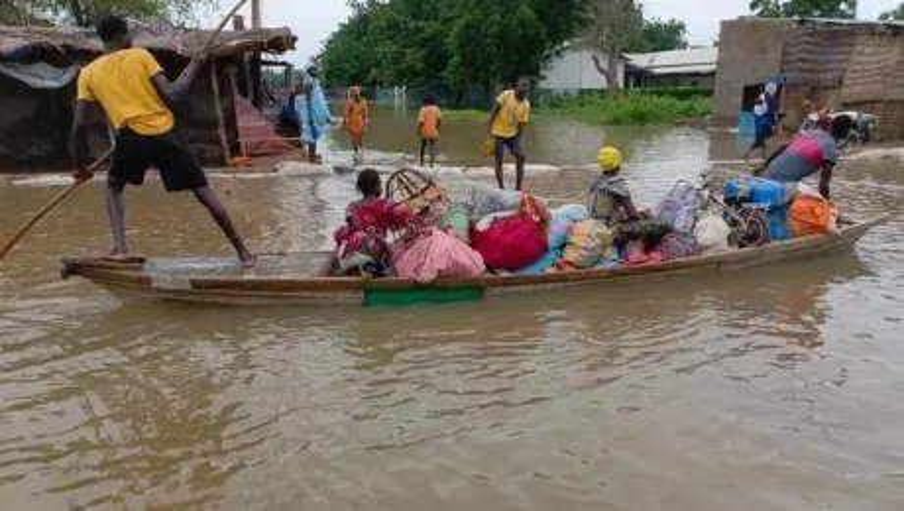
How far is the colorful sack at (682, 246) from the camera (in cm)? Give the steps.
Opposite edges: (659, 247), (699, 247)
Real size: about 30.5 cm
Size in pixels = 699 - 659 = 40 px
Focal length: about 880 px
Distance from the camera = focal length * real size / size in pixels = 880 * 30.5 / 40 = 671.0 cm
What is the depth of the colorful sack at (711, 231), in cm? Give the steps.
Opposite edges: (711, 214), (711, 252)
Real size: about 30.1 cm
Size in pixels = 252 - 214 = 38 px
Distance from the camera = focal length * real size / size in pixels = 880 * 30.1 / 38 = 697.1 cm
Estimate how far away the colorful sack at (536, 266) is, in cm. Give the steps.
Opposite edges: (519, 274), (562, 249)
Real size: about 35.3 cm
Size in pixels = sqrt((562 - 519)^2 + (274 - 249)^2) = 50 px
Distance from the camera = focal length * real size / size in pixels = 880 * 35.3 / 50 = 621.3 cm
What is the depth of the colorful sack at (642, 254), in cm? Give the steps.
Opposite edges: (622, 260), (665, 256)
Real size: about 32.7 cm
Size in pixels = sqrt((665 - 622)^2 + (260 - 256)^2) = 43 px
Distance from the camera = focal length * real size / size in pixels = 880 * 32.7 / 43 = 669.2 cm
